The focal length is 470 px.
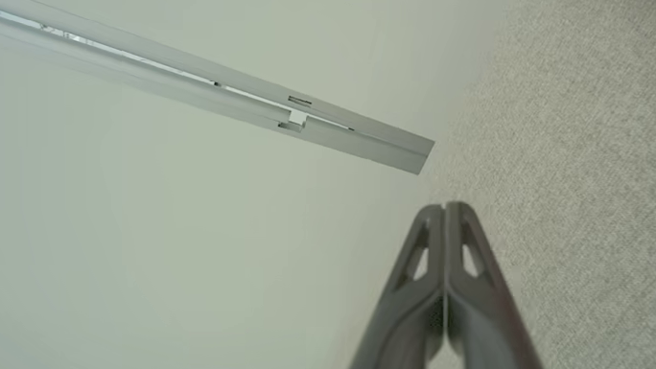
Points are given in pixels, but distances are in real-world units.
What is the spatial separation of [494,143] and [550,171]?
0.077 meters

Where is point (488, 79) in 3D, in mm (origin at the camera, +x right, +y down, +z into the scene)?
(122, -81, 347)

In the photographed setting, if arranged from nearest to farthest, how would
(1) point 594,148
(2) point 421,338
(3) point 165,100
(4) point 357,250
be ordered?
(2) point 421,338, (1) point 594,148, (3) point 165,100, (4) point 357,250

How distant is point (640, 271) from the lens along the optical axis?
158 mm

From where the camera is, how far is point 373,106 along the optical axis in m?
0.760

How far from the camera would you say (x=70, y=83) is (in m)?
0.776

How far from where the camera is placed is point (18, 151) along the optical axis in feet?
2.766

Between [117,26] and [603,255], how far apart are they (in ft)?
2.378

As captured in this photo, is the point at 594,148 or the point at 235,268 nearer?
the point at 594,148

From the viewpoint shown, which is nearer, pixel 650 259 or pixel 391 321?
pixel 391 321

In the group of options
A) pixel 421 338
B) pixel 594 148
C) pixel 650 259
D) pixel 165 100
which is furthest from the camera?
pixel 165 100

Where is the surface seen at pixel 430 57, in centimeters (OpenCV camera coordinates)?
(15.4, -19.3, 70.6)

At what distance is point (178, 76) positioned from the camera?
0.758 metres

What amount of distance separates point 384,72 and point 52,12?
0.463 m

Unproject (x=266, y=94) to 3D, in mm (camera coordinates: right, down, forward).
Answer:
(-92, -139, 762)

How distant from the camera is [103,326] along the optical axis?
106.4 centimetres

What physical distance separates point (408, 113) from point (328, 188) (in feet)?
0.647

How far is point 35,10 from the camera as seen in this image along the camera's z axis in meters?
0.721

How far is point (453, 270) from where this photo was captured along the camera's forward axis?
81 mm

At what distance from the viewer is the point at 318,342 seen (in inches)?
42.31

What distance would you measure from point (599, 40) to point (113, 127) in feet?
2.476

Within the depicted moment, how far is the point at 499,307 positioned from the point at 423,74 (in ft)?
2.257

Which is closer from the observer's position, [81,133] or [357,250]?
[81,133]
